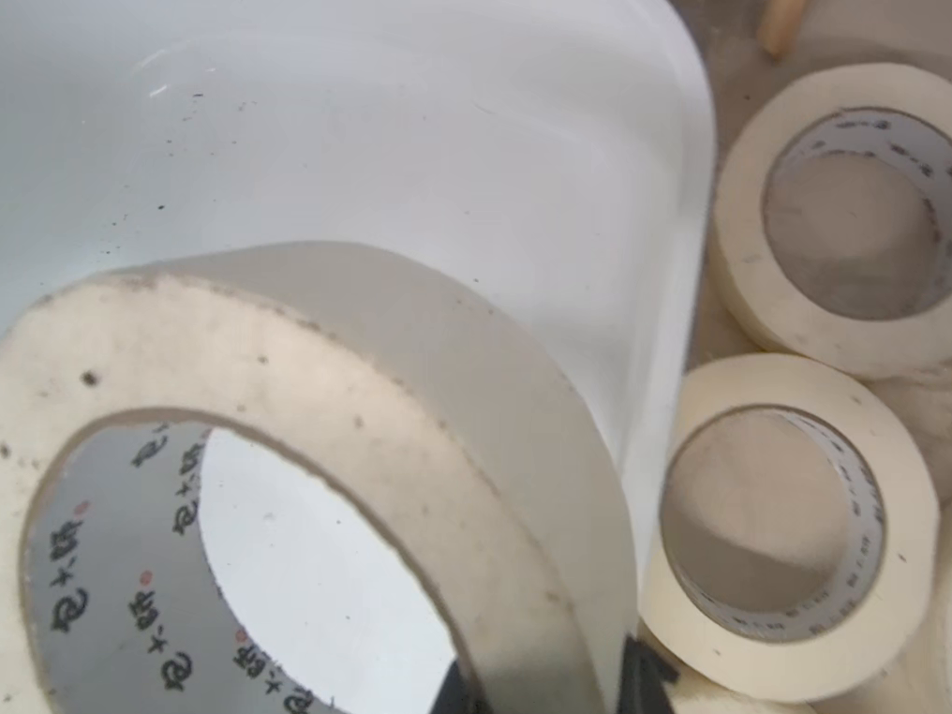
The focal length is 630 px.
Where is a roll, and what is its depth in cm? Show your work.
Pixel: (889, 113)
Edge pixels: (829, 365), (920, 70)
Size in the image = √((920 - 829)² + (365 - 70)²) = 309 px
True size ≈ 11.7 cm
Depth = focal length × true size / size in the image = 630 × 11.7 / 309 = 23.9 cm
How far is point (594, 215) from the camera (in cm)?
29.7
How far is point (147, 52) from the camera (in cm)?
34.5
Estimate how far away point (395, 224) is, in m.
0.314
